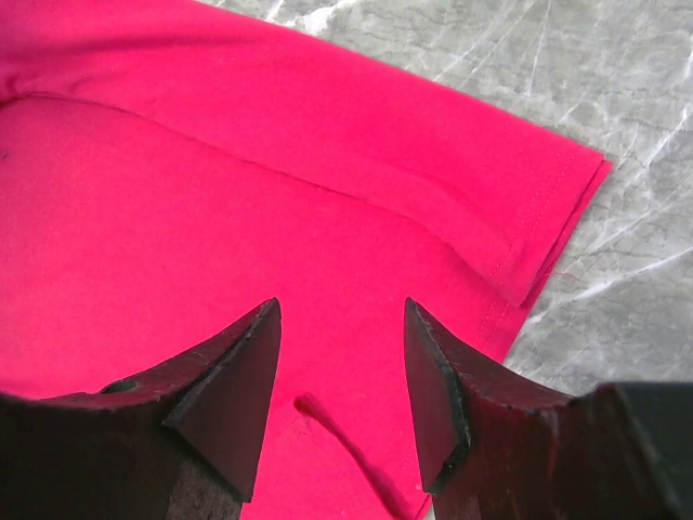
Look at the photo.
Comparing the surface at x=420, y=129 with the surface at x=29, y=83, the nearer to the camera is the surface at x=420, y=129.
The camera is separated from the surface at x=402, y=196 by 0.241 m.
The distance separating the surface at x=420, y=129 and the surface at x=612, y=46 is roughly 0.107 m.
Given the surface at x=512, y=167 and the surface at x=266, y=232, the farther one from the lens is the surface at x=266, y=232.
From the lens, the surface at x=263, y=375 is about 0.123 m away.
